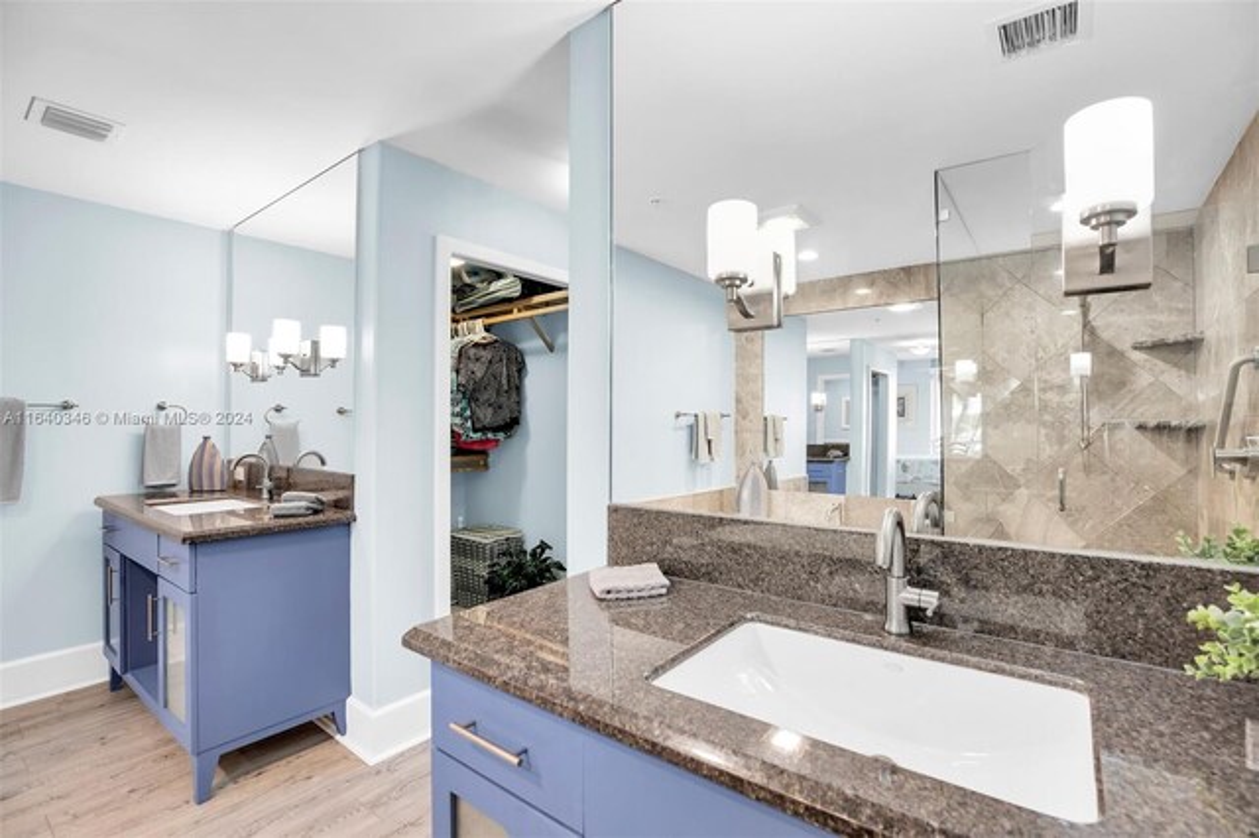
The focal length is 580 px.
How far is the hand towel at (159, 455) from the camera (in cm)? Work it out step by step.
Endpoints: (162, 424), (160, 489)
Real span ≈ 33.1 cm
Span in pixels = √((162 - 160)² + (489 - 424)²) = 65 px
Depth = focal length · real span / span in pixels = 580 · 33.1 / 65 = 295.4 cm
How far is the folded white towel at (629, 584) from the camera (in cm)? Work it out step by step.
Endpoints: (589, 586), (668, 578)
Real span ≈ 16.7 cm
Span in pixels = √((668 - 589)² + (586 - 578)²) = 79 px
Depth = focal length · real span / span in pixels = 580 · 16.7 / 79 = 122.6 cm
